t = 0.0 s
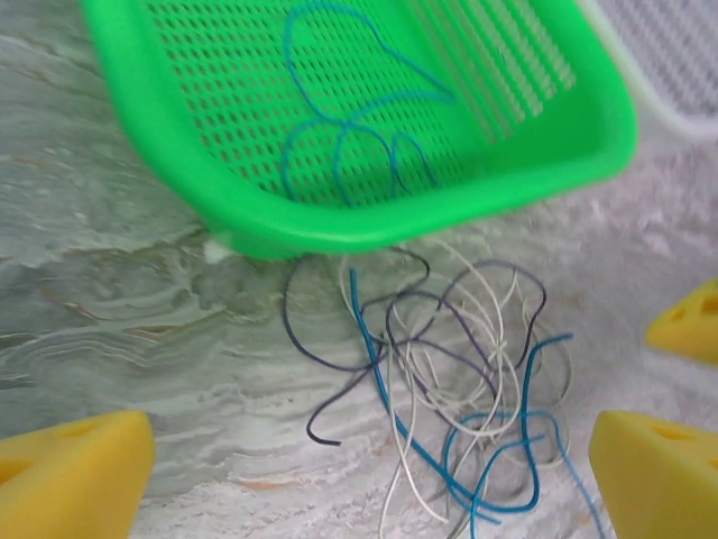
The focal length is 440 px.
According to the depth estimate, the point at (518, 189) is 7.0 inches from the camera.
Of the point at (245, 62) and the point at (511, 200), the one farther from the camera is the point at (245, 62).
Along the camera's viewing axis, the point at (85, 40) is 9.3 inches out.
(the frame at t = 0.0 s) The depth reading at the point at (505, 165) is 11.7 inches.
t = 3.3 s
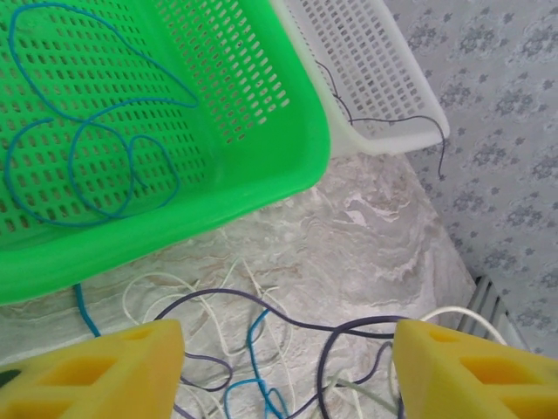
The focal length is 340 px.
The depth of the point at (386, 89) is 18.3 inches.
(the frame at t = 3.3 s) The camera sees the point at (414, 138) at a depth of 13.2 inches.
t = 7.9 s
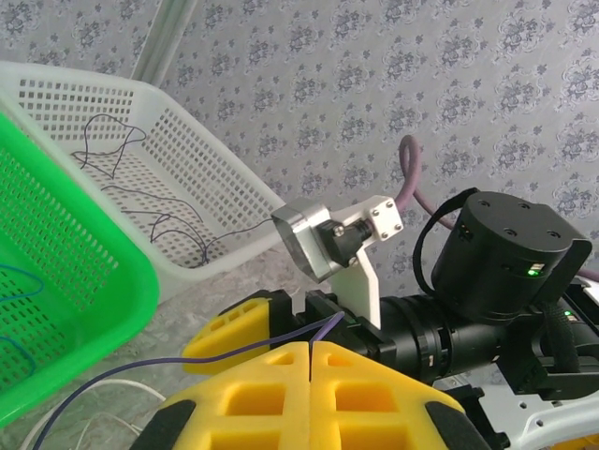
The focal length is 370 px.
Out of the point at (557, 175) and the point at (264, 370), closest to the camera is the point at (264, 370).
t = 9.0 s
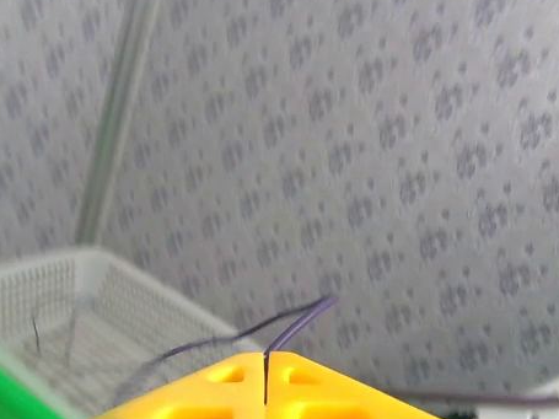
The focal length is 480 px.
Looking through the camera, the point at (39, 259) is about 26.0 inches away.
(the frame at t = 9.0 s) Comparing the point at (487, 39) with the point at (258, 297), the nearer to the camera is the point at (487, 39).
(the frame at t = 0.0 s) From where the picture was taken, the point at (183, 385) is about 7.5 inches away.
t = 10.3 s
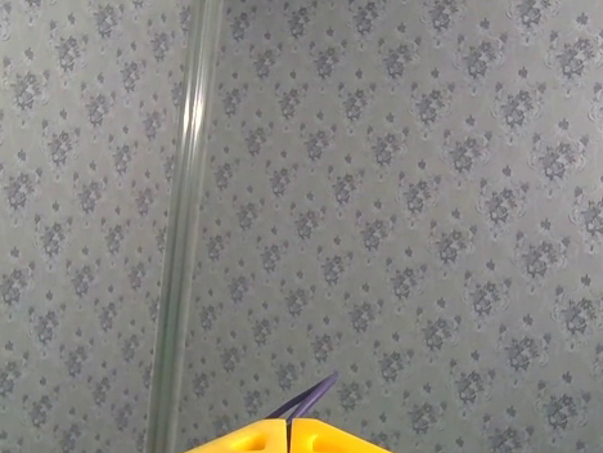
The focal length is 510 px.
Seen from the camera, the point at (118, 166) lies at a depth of 31.4 inches.
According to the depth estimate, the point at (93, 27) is 28.7 inches from the camera.
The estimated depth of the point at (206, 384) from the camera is 36.1 inches.
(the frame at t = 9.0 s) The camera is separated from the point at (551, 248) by 25.8 inches.
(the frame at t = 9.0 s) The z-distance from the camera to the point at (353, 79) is 28.2 inches.
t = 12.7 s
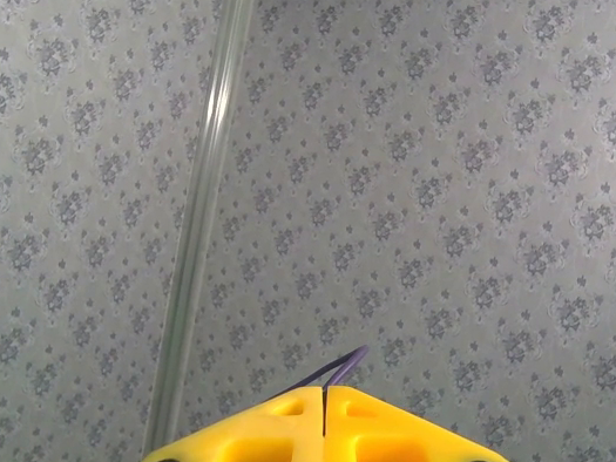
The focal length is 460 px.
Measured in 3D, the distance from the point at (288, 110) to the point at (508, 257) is 17.4 inches.
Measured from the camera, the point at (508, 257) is 25.9 inches away.
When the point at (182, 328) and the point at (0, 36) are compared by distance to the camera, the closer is the point at (0, 36).
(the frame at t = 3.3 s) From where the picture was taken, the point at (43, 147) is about 8.1 inches away.
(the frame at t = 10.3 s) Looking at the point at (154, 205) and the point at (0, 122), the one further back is the point at (154, 205).
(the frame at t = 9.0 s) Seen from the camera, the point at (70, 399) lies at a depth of 22.9 inches.
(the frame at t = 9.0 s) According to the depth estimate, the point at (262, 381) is 3.0 inches from the camera.
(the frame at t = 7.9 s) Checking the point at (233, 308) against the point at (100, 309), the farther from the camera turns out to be the point at (100, 309).
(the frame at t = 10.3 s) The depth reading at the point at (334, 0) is 32.0 inches.
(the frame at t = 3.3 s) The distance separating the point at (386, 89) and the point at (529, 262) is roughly 15.3 inches.
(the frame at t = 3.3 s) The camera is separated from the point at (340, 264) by 14.0 inches.
